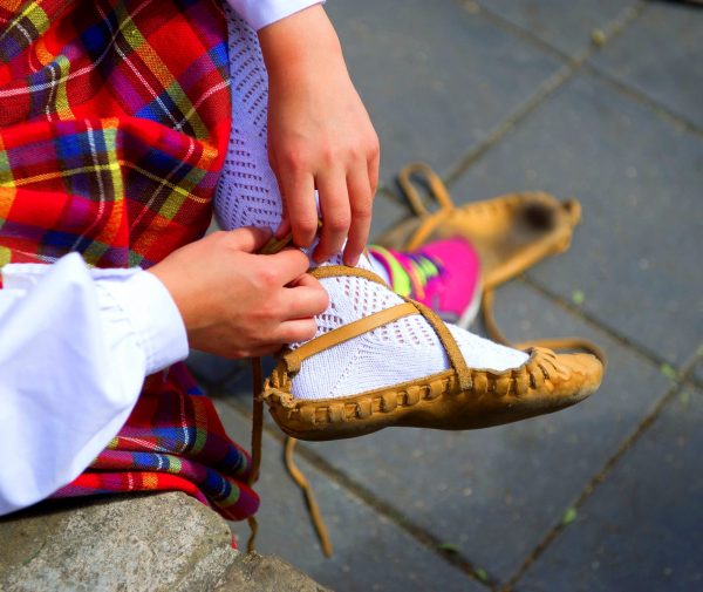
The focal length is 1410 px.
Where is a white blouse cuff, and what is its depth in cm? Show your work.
Position in the image: (150, 318)
Edge pixels: (127, 280), (177, 361)
Apparent span = sqrt((177 - 127)^2 + (361 - 280)^2) = 95 px
Actual span: about 6.5 cm
Distance = focal length * actual span / apparent span = 1410 * 6.5 / 95 = 96.5 cm
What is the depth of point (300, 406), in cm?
104.8
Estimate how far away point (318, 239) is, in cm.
108.5
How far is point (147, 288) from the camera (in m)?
0.96
